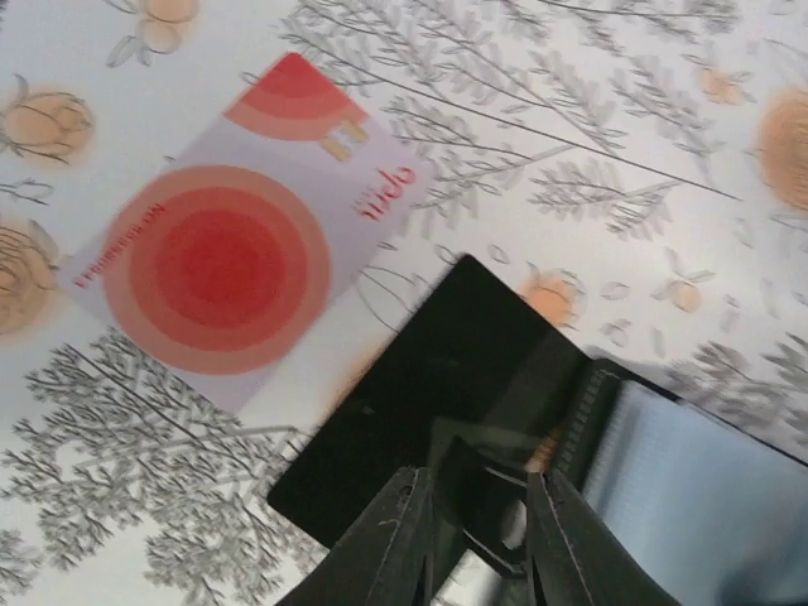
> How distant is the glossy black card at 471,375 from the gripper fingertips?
6.1 centimetres.
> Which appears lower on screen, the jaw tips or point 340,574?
Point 340,574.
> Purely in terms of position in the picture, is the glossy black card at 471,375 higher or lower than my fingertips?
Higher.
